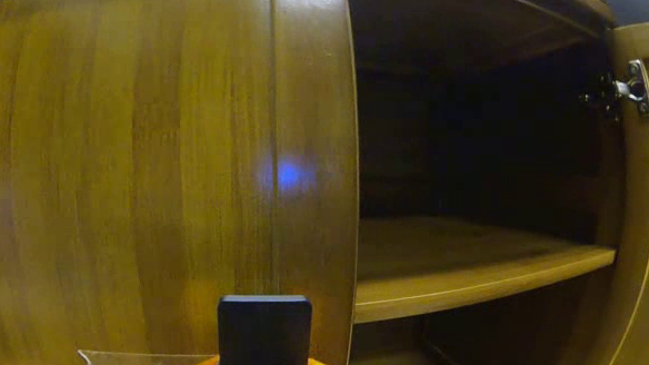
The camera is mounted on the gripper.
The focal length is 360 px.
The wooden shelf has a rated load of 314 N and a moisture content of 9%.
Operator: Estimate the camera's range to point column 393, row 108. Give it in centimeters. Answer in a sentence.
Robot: I'd say 51.3 centimetres.
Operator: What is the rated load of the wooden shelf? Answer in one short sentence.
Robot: The wooden shelf has a rated load of 314 N.
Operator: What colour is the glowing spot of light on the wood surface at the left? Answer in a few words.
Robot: Blue, slightly violet
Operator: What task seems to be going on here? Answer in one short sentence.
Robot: The gripper seems to be opening or closing the doors of a wooden cabinet.
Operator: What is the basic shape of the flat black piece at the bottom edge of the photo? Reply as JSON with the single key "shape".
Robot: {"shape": "rectangle"}
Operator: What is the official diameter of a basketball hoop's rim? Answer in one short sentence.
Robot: A basketball hoop's rim is 18 inches (about 46 cm) in diameter.
